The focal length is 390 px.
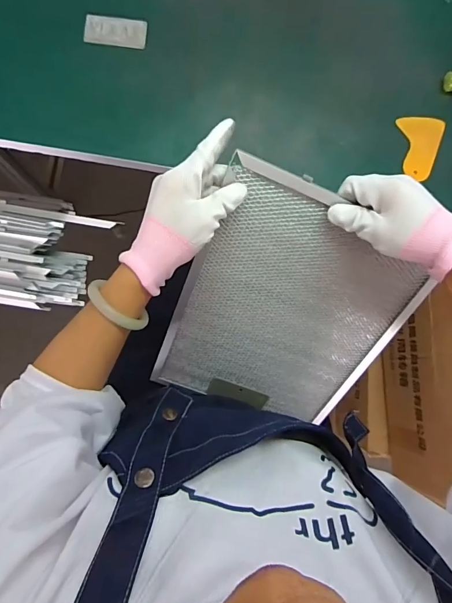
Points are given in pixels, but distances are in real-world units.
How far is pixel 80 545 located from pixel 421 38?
700mm

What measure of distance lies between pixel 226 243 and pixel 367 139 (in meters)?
0.274

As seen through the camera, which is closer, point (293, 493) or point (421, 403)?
point (293, 493)

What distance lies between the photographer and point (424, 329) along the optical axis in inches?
27.51

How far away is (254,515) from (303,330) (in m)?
0.246

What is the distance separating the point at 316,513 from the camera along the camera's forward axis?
28.2cm

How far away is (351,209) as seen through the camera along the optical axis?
36.5 cm

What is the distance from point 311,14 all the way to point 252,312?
41.8 centimetres

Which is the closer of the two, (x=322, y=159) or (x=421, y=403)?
(x=322, y=159)

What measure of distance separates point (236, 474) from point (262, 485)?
2.2cm

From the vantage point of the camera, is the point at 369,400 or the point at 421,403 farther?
the point at 369,400

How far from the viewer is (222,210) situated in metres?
0.349

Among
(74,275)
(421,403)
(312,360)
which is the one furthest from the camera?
(421,403)

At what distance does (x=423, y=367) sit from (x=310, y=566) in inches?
21.77

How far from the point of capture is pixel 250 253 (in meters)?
0.419

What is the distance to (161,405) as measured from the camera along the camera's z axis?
13.97 inches

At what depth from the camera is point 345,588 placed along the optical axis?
23.7cm

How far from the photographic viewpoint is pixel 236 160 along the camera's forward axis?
1.173 ft

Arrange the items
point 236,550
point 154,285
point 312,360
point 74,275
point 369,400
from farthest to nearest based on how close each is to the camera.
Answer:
point 369,400 > point 74,275 > point 312,360 > point 154,285 > point 236,550

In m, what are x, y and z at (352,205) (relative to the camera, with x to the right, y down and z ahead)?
(0.120, -0.091, 0.365)

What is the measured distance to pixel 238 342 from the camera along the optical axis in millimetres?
501

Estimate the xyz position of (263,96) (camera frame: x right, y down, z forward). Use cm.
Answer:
(5.0, -27.3, 51.4)

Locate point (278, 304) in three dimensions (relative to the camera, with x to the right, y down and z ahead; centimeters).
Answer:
(6.2, 0.4, 45.6)
